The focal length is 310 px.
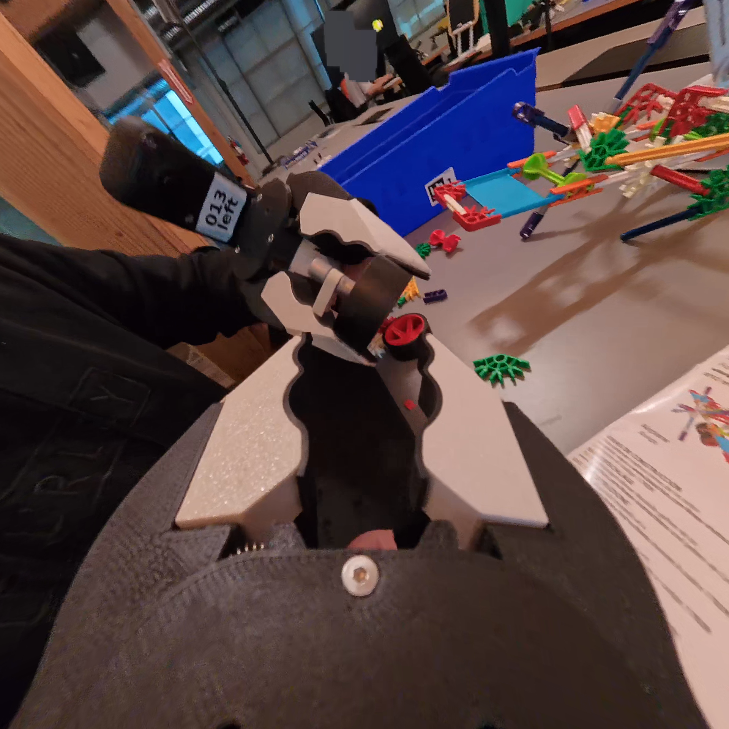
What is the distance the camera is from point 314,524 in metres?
0.190

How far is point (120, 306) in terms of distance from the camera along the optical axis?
341 millimetres

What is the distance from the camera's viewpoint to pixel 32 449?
19.0cm

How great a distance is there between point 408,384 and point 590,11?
2.332 meters

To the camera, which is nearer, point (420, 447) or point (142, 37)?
point (420, 447)

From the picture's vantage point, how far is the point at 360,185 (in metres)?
0.365

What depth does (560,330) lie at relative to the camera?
0.710 ft

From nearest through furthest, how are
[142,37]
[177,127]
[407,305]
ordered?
[407,305] → [142,37] → [177,127]

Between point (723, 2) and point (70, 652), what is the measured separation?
51.8 cm

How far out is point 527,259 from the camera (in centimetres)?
28.0

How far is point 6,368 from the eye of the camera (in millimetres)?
201

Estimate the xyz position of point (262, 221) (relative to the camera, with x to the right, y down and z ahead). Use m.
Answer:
(-0.071, -0.099, 0.213)

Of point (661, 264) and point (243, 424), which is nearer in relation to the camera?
point (243, 424)

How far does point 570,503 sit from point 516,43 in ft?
9.260

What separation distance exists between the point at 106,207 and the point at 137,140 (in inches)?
23.06

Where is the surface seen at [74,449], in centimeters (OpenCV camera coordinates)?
(-19.6, 5.8, 20.7)

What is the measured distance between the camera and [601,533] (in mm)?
60

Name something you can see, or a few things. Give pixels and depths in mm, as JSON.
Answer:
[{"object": "blue bin", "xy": [433, 158], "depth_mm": 371}, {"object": "leaflet", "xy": [651, 493], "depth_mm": 128}, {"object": "table", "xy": [591, 300], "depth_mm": 220}, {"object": "green connector", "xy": [501, 368], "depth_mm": 218}]
